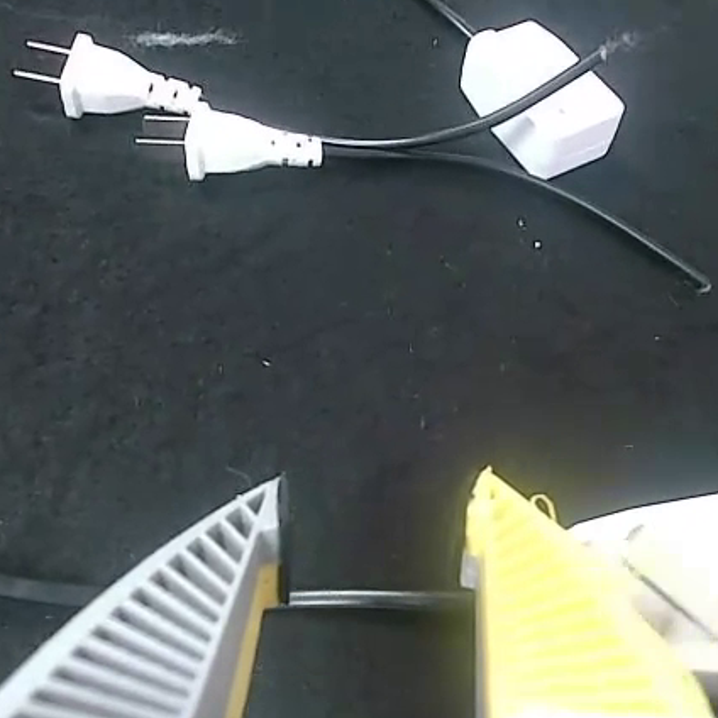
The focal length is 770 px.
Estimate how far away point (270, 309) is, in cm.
21.2
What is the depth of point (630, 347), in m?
0.221
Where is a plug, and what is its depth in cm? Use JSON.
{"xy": [100, 82], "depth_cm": 22.6}
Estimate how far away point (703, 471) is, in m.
0.205
